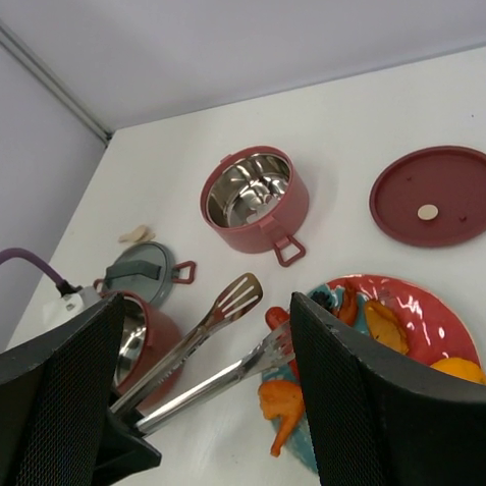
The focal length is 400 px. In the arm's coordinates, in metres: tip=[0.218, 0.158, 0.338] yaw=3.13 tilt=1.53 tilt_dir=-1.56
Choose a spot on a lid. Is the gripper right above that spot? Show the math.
Lid: pixel (436, 198)
Spot straight below the gripper: (380, 446)
Error right in the image ≈ 0.131 m
Error up in the image ≈ 0.253 m
Image right, in the arm's axes = (cos(yaw), sin(yaw)) = (cos(3.13), sin(3.13)) = (-1.000, 0.012)
Image up, in the arm's axes = (-sin(yaw), cos(yaw)) = (-0.012, -1.000)
Move = error right × image right + error up × image up = 0.131 × (-1.000, 0.012) + 0.253 × (-0.012, -1.000) = (-0.134, -0.251) m
Target = tip + move = (0.218, 0.158) + (-0.134, -0.251) = (0.084, -0.093) m
Length of the move = √((-0.134)² + (-0.251)²) = 0.285 m
Lined up (within 0.02 m)? 0.285 ≥ 0.02, so no
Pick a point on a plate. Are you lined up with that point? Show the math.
Plate: pixel (436, 335)
Spot straight below the gripper: (380, 446)
Error right in the image ≈ 0.079 m
Error up in the image ≈ 0.086 m
Image right, in the arm's axes = (cos(yaw), sin(yaw)) = (cos(3.13), sin(3.13)) = (-1.000, 0.012)
Image up, in the arm's axes = (-sin(yaw), cos(yaw)) = (-0.012, -1.000)
Move = error right × image right + error up × image up = 0.079 × (-1.000, 0.012) + 0.086 × (-0.012, -1.000) = (-0.080, -0.085) m
Target = tip + move = (0.218, 0.158) + (-0.080, -0.085) = (0.138, 0.073) m
Length of the move = √((-0.080)² + (-0.085)²) = 0.117 m
Lined up (within 0.02 m)? 0.117 ≥ 0.02, so no
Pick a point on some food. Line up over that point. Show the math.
Food: pixel (454, 366)
Spot straight below the gripper: (380, 446)
Error right in the image ≈ 0.083 m
Error up in the image ≈ 0.046 m
Image right, in the arm's axes = (cos(yaw), sin(yaw)) = (cos(3.13), sin(3.13)) = (-1.000, 0.012)
Image up, in the arm's axes = (-sin(yaw), cos(yaw)) = (-0.012, -1.000)
Move = error right × image right + error up × image up = 0.083 × (-1.000, 0.012) + 0.046 × (-0.012, -1.000) = (-0.084, -0.045) m
Target = tip + move = (0.218, 0.158) + (-0.084, -0.045) = (0.134, 0.113) m
Length of the move = √((-0.084)² + (-0.045)²) = 0.095 m
Lined up to begin with (within 0.02 m)? 0.095 ≥ 0.02, so no
